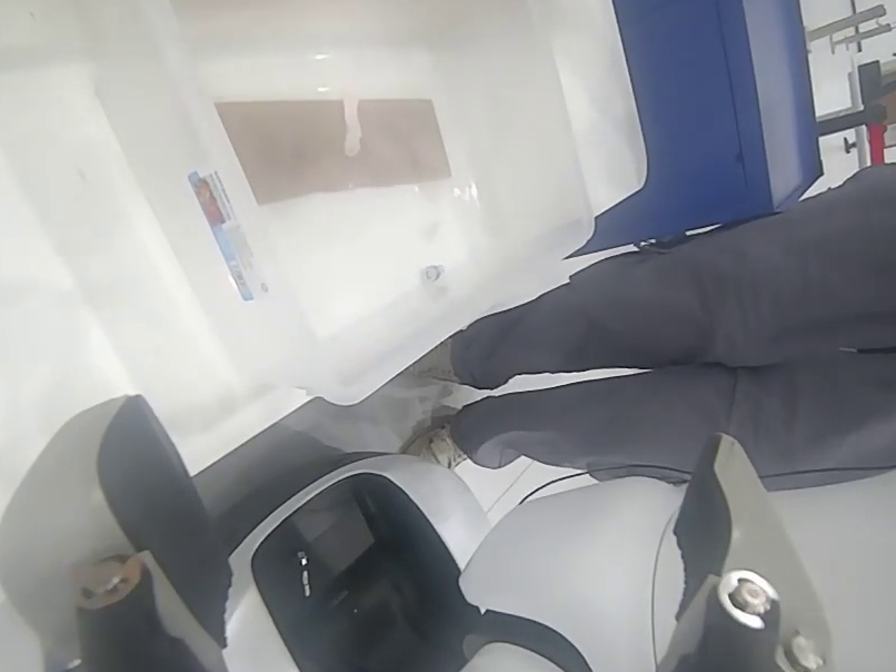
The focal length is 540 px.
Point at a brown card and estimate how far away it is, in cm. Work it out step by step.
Position in the image: (294, 148)
Edge pixels: (328, 99), (341, 190)
Span in the image = √((341 - 328)² + (190 - 99)²) = 92 px
True span ≈ 6.3 cm
Depth = focal length · true span / span in the image = 540 · 6.3 / 92 = 37.0 cm
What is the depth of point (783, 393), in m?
0.713
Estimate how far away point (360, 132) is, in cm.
37.9
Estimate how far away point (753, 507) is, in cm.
10.0
